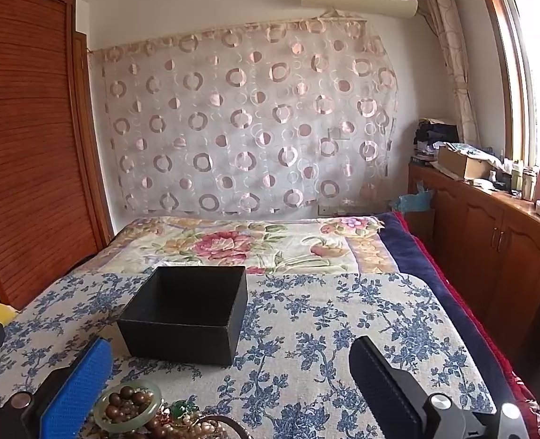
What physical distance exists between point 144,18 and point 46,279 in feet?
6.874

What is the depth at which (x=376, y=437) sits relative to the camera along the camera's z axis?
0.186 metres

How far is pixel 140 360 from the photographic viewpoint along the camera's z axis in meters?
0.280

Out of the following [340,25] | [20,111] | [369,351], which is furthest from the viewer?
[340,25]

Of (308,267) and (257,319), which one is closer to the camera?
(257,319)

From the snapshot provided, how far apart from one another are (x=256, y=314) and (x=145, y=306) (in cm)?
14.6

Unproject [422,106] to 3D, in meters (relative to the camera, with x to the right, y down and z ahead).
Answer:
(1.224, -0.921, 1.963)

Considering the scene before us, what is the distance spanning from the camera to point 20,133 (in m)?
0.781

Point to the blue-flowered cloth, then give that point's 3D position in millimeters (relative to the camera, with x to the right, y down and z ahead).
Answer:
(325,317), at (74, 124, 356)

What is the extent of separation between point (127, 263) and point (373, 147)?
183.7 centimetres

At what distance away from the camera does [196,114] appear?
6.693ft

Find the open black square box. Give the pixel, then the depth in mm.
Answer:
(185, 312), 372 mm

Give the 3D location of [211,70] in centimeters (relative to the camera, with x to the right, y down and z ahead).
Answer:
(-39.6, -112.5, 193.6)

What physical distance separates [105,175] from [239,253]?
1.666 metres

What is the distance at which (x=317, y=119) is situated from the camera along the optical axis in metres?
2.041

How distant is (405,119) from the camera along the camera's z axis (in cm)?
200.1

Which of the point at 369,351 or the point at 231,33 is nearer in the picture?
the point at 369,351

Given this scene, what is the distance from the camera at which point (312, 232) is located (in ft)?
4.496

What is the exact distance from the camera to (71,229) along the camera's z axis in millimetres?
1118
